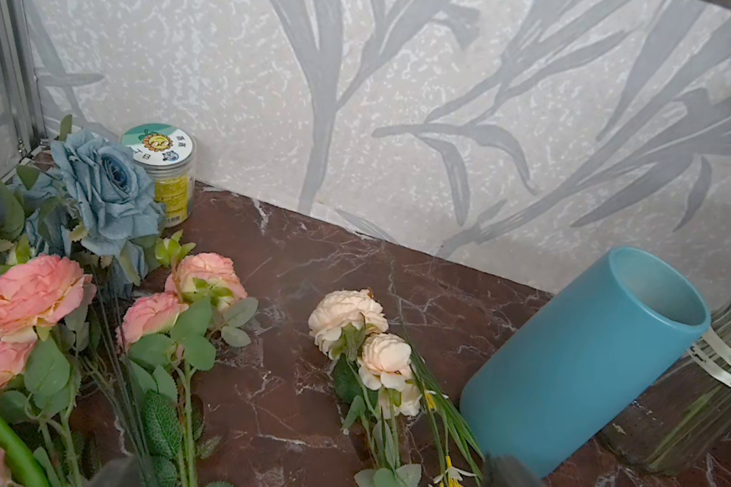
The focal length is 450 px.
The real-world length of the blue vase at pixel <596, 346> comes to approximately 0.21 metres.
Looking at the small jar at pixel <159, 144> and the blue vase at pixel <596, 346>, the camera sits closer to the blue vase.
